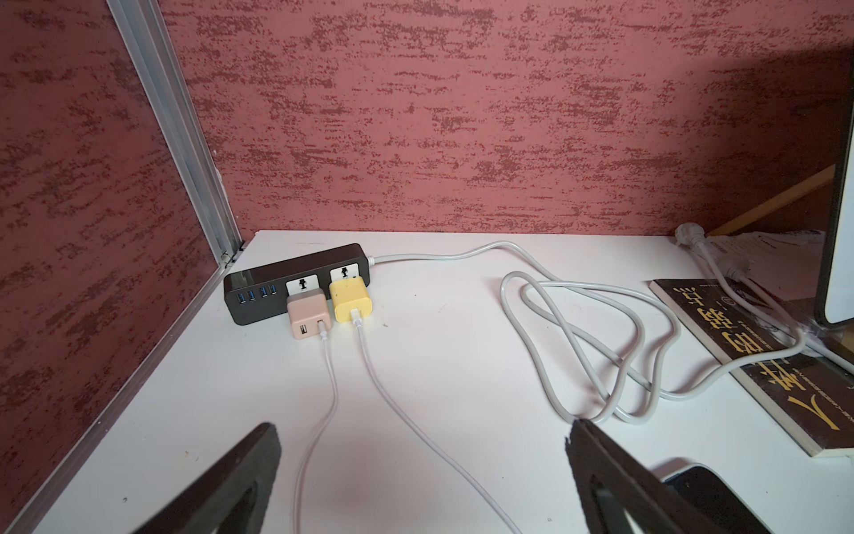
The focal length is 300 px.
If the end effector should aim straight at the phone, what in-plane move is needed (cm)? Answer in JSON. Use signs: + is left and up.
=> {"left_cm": -20.4, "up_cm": -14.9}
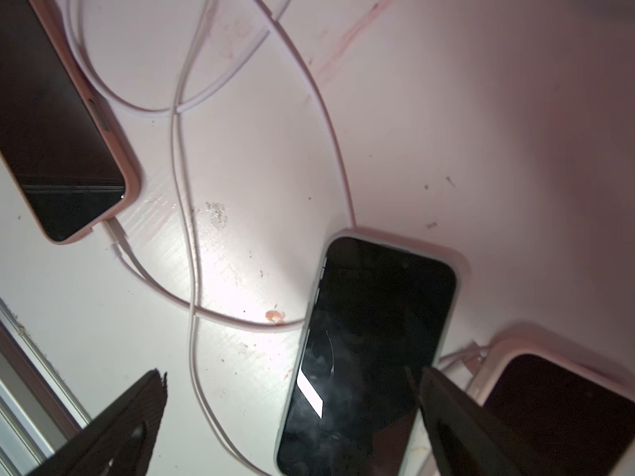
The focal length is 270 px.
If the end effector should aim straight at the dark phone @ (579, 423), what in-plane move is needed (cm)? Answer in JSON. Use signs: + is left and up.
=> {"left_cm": -15.1, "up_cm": -5.7}
